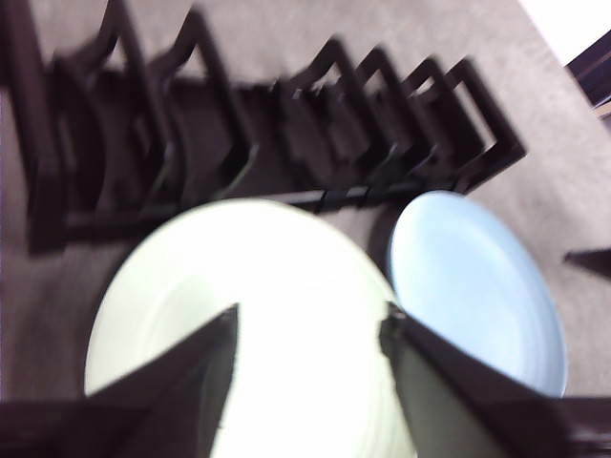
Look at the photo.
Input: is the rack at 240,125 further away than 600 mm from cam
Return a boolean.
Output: false
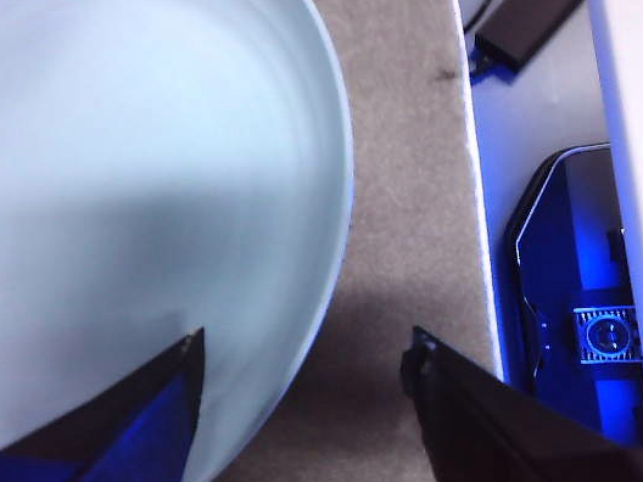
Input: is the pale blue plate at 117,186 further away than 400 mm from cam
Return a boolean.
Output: false
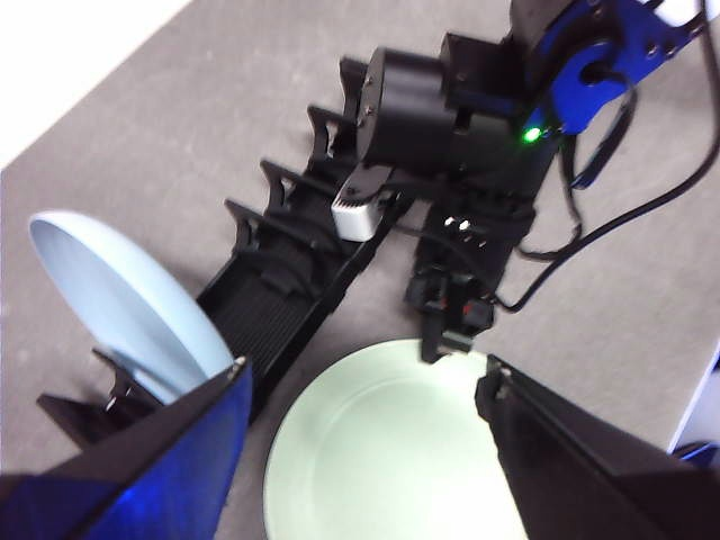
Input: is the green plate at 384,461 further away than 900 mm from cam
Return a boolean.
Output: false
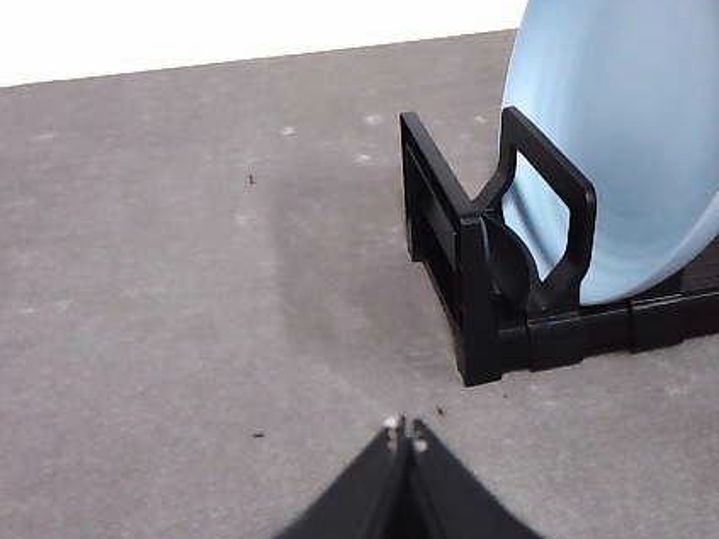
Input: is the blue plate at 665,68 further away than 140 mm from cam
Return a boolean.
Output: true
